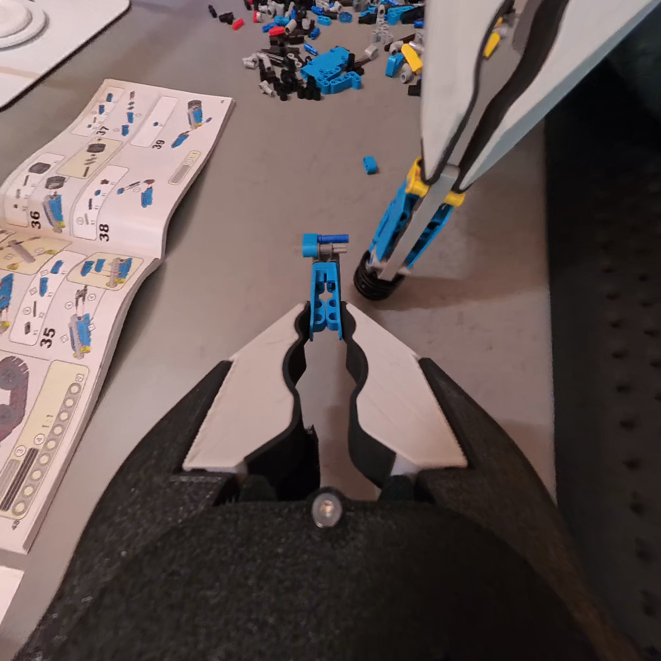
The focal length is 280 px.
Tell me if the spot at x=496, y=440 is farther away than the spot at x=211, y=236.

No.

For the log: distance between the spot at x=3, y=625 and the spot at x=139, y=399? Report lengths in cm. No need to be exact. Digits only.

12

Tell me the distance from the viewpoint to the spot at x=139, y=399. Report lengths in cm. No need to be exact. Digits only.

18

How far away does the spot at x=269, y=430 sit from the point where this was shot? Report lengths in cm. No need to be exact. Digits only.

7

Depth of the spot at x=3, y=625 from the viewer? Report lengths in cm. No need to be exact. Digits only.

14

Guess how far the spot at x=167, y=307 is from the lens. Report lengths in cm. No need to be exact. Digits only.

20

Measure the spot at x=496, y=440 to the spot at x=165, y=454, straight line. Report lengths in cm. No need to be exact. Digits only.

8

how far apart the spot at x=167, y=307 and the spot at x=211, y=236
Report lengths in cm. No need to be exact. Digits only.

7

